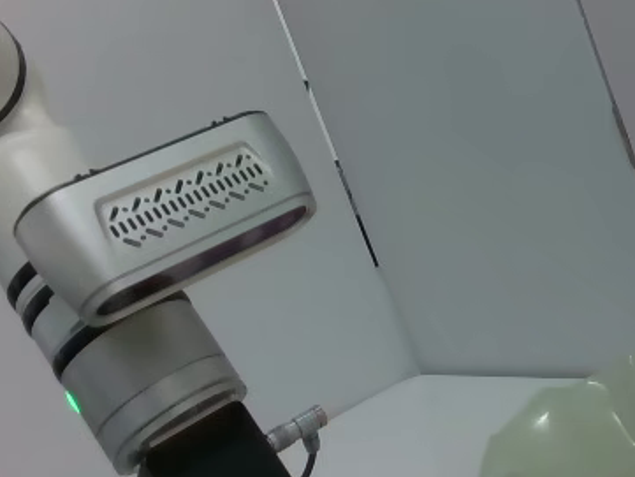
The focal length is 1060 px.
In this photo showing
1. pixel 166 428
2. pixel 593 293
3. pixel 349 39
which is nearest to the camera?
pixel 166 428

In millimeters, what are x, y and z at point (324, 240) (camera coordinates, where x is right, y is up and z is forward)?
(7, -2, 1077)

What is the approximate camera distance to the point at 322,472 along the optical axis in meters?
0.919

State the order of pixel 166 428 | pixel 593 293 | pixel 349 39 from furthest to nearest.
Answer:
pixel 349 39, pixel 593 293, pixel 166 428

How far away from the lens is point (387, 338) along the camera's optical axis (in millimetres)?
1103

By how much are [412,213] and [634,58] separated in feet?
1.119

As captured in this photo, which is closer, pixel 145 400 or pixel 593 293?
pixel 145 400

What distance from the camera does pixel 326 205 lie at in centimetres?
107.5

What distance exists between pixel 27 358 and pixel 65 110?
0.220 metres

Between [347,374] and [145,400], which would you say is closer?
[145,400]

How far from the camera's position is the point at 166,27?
1011 mm

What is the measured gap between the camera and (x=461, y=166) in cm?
90.6

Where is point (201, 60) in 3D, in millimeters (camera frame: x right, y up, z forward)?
(-109, 169, 1025)

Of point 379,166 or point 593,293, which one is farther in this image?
point 379,166

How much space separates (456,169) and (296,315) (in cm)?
24.6

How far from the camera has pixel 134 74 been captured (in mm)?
1000

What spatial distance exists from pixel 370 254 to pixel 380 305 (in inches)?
2.15

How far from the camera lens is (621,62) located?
709 mm

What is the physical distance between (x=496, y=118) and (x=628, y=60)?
0.517 ft

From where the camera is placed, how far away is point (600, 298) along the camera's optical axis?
824 mm

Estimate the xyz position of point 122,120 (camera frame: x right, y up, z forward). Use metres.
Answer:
(-0.177, 0.108, 0.996)

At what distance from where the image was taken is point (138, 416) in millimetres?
421

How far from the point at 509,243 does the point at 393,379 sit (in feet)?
0.875
